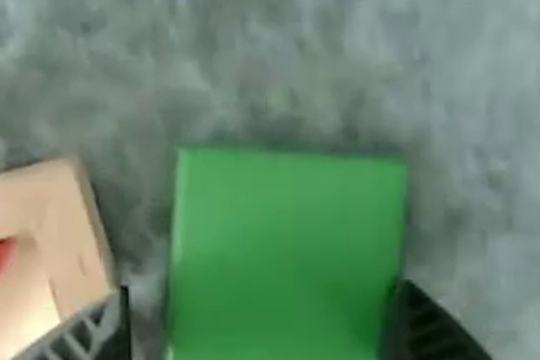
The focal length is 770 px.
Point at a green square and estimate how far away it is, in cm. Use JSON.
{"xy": [285, 263], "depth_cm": 11.8}
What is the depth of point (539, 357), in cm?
12.9
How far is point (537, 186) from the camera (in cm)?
12.5
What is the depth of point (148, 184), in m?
0.128
